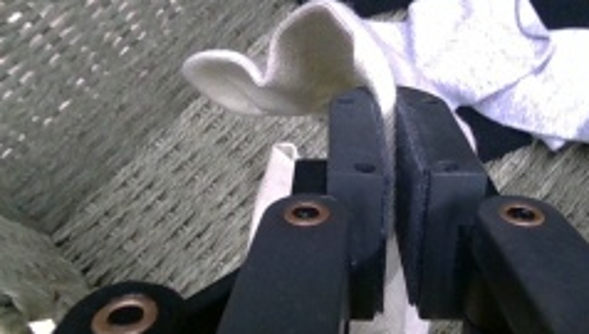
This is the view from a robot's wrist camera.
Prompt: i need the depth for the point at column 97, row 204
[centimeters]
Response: 30.6 centimeters

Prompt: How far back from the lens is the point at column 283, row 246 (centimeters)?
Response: 7.1 centimeters

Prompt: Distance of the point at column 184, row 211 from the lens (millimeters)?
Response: 305 millimeters

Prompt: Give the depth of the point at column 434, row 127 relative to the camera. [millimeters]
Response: 96 millimeters

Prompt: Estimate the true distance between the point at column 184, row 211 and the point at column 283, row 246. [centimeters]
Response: 24.1 centimeters

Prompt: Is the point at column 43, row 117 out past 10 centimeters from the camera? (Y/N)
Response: Y

